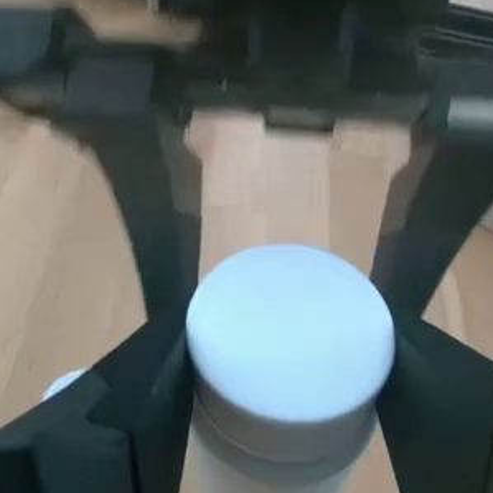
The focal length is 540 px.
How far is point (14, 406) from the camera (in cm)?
29.2
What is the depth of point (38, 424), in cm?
6.1
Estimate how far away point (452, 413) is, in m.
0.071
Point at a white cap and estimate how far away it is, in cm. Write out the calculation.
Location: (287, 312)
Endpoints: (290, 244), (290, 460)
Size in the image = 460 - 244 = 216 px
Real size ~ 4.1 cm
Depth = focal length * real size / size in the image = 540 * 4.1 / 216 = 10.2 cm
